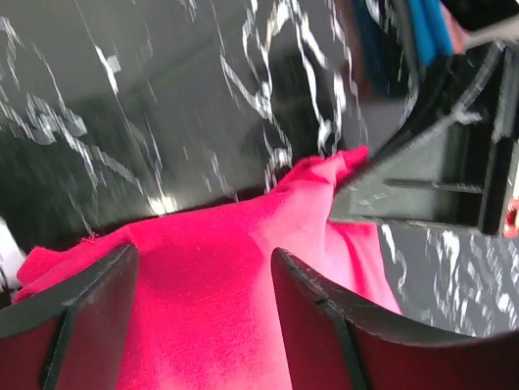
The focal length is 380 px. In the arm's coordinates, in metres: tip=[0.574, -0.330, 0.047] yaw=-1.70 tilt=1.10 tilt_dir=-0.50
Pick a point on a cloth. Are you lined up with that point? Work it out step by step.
Cloth: pixel (204, 375)
Spot straight below the gripper: (188, 257)
Offset right in the picture: about 0.009 m
Offset up in the picture: about -0.047 m
Picture right, in the arm's axes = (cos(yaw), sin(yaw)) = (cos(-1.70), sin(-1.70)) = (-0.129, -0.992)
Picture up, in the arm's axes = (-sin(yaw), cos(yaw)) = (0.992, -0.129)
Move = offset right * picture right + offset up * picture up = 0.009 * (-0.129, -0.992) + (-0.047) * (0.992, -0.129) = (-0.048, -0.003) m
New position = tip + move = (0.574, -0.330) + (-0.048, -0.003) = (0.526, -0.333) m
Length of the move = sqrt((-0.048)^2 + (-0.003)^2) = 0.048 m
Lined up (within 0.02 m)? 0.048 >= 0.02, so no
